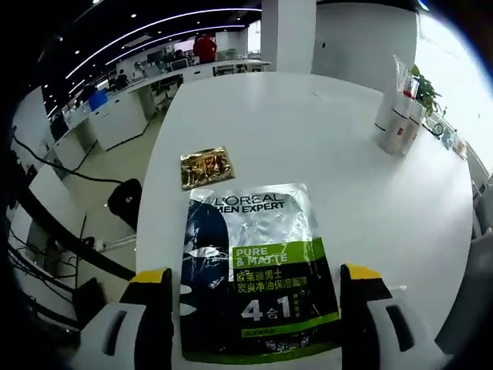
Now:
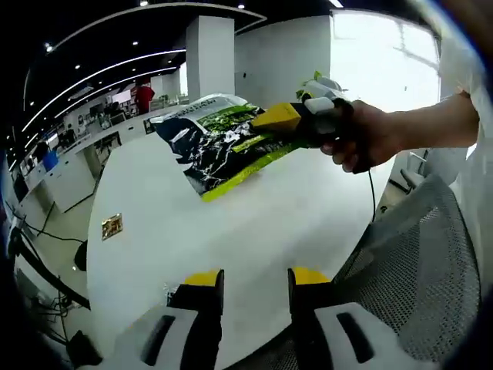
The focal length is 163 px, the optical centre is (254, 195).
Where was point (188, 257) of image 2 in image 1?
[385, 249]
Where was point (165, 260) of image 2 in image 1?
[354, 253]
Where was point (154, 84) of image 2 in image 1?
[219, 39]
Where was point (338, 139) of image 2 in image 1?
out of view
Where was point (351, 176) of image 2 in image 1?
[456, 189]
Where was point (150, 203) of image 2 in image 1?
[286, 145]
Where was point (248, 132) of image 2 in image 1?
out of view
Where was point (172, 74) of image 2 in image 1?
[240, 32]
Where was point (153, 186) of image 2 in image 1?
[277, 122]
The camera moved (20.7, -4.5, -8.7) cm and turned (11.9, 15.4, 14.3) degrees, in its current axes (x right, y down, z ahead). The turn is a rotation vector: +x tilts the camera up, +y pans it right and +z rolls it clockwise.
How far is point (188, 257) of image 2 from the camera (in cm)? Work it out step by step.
In image 1: (385, 249)
Lens distortion: too large to triangulate
Depth ≈ 22.2 cm
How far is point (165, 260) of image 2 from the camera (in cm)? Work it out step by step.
In image 1: (354, 253)
Lens distortion: too large to triangulate
Depth ≈ 21.3 cm
